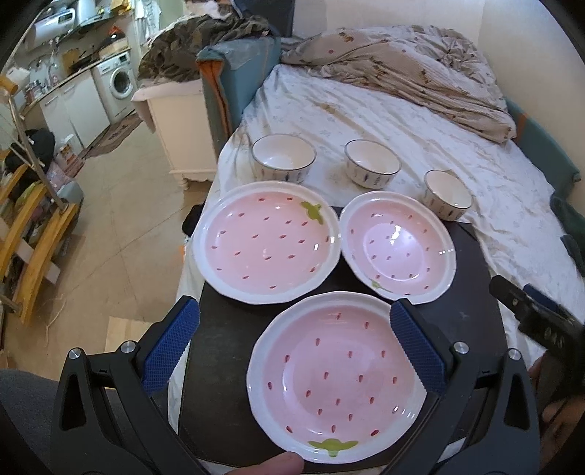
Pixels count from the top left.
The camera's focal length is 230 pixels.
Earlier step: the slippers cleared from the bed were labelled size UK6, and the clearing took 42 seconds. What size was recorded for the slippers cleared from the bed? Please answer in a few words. Size UK6
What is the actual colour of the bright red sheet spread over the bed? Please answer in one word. White
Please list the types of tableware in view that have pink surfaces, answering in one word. Plates
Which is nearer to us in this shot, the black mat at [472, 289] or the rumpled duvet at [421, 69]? the black mat
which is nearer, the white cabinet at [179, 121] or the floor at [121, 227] the white cabinet
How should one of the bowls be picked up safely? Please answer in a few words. Grip the rim gently.
